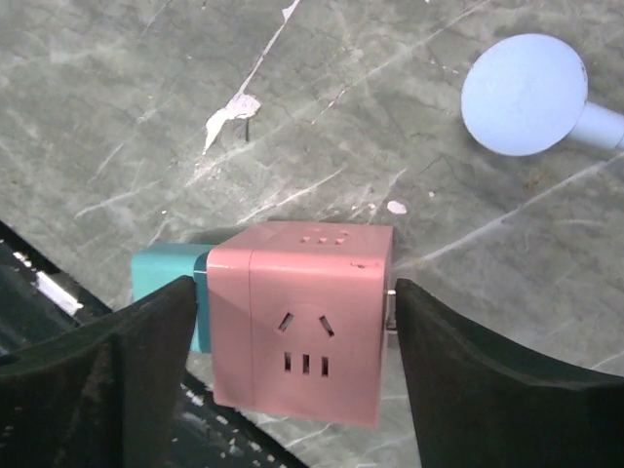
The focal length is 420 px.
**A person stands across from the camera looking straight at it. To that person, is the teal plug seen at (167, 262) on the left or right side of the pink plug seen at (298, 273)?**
right

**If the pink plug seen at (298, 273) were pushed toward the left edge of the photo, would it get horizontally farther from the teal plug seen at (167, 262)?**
no

